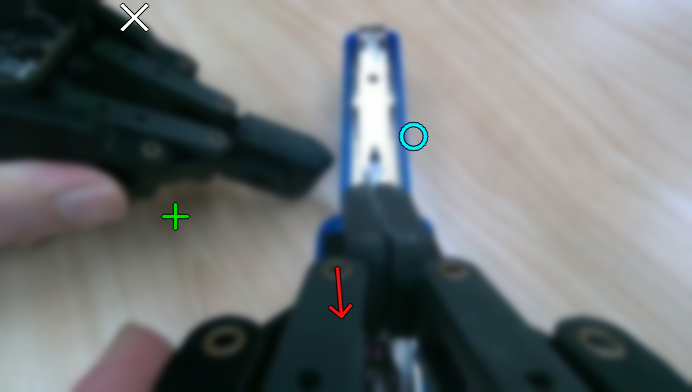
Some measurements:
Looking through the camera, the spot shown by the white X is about 24.5 centimeters away.
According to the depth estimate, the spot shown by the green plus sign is 16.8 centimeters from the camera.
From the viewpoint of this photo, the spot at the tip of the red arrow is 5.8 centimeters away.
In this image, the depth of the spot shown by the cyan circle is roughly 18.0 centimeters.
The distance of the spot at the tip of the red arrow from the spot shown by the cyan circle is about 13.6 centimeters.
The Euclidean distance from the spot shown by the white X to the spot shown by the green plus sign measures 16.8 centimeters.
